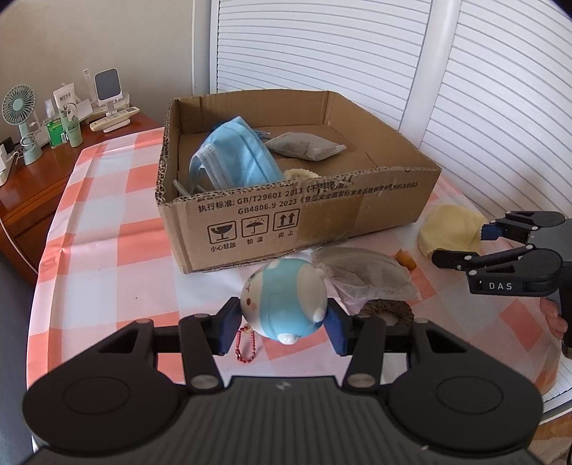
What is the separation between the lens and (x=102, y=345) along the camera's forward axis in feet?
0.223

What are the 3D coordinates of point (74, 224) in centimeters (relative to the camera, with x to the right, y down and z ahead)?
(-23.3, -1.9, 23.3)

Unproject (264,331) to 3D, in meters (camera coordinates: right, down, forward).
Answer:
(-0.009, 0.045, 0.127)

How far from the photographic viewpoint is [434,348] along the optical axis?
0.255ft

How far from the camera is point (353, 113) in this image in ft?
1.129

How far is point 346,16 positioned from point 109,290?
0.642 m

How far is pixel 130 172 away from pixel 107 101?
1.265 ft

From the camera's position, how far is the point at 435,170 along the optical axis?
0.218 meters

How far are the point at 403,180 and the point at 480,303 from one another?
0.150 metres

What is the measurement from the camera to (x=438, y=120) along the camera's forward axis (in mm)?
384

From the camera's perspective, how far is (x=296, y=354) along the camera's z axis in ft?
0.579

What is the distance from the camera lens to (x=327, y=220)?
217 mm

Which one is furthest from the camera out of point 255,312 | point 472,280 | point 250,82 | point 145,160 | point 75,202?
point 250,82

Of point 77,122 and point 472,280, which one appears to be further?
point 77,122

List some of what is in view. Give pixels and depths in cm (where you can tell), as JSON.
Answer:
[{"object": "remote", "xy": [114, 116], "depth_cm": 50.9}, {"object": "wooden nightstand", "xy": [31, 186]}, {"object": "small desk fan", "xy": [19, 107]}, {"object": "table", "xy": [107, 200], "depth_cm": 26.6}]

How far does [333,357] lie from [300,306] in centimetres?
8.1

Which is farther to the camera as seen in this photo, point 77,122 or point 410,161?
point 77,122

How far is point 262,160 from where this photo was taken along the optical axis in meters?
0.212
